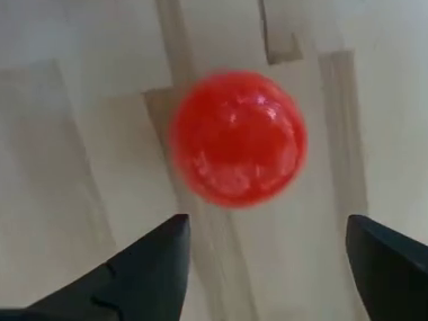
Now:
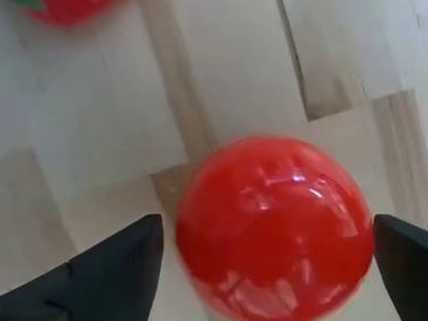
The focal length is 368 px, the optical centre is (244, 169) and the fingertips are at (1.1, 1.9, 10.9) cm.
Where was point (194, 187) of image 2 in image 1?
[180, 106]
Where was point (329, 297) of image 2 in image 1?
[269, 185]
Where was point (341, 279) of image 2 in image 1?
[275, 174]
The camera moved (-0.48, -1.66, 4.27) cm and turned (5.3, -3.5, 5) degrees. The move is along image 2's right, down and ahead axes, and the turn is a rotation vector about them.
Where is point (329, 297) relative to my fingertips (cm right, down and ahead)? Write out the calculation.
In image 1: (269, 185)
Lens distortion: small
Corrected for the turn = (269, 185) rotated by (-5.3, 3.5, -5) degrees = (295, 216)
Disparity in y = 216 - 297 = -81 px
Pixels from centre = 216 - 169 = 47 px
Depth = (focal length * move down - pixels from centre * move ahead) / disparity = (368 * (-1.66) - 47 * 4.27) / (-81) = (-610.88 - 200.69) / (-81) = -811.57 / (-81) = 10.0 cm
Right of the camera = (x - centre x) * depth / focal length = (329 - 244) * 10.0 / 368 = 2.3 cm
Down from the camera = (y - centre y) * depth / focal length = (297 - 169) * 10.0 / 368 = 3.5 cm
From the fingertips = (right, down, depth) - fingertips = (2.3, 3.5, 10.0) - (1.1, 1.9, 10.9) = (1.2, 1.6, -0.9) cm
Between the fingers? maybe
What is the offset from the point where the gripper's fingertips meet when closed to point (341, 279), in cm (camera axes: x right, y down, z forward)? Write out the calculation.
In image 1: (275, 174)
Lens distortion: small
Corrected for the turn = (275, 174) rotated by (-5.3, 3.5, -5) degrees = (300, 205)
Disparity in y = 205 - 279 = -74 px
Pixels from centre = 205 - 169 = 36 px
Depth = (focal length * move down - pixels from centre * move ahead) / disparity = (368 * (-1.66) - 36 * 4.27) / (-74) = (-610.88 - 153.72) / (-74) = -764.6 / (-74) = 10.3 cm
Right of the camera = (x - centre x) * depth / focal length = (341 - 244) * 10.3 / 368 = 2.7 cm
Down from the camera = (y - centre y) * depth / focal length = (279 - 169) * 10.3 / 368 = 3.1 cm
From the fingertips = (right, down, depth) - fingertips = (2.7, 3.1, 10.3) - (1.1, 1.9, 10.9) = (1.6, 1.2, -0.6) cm
Between the fingers? yes
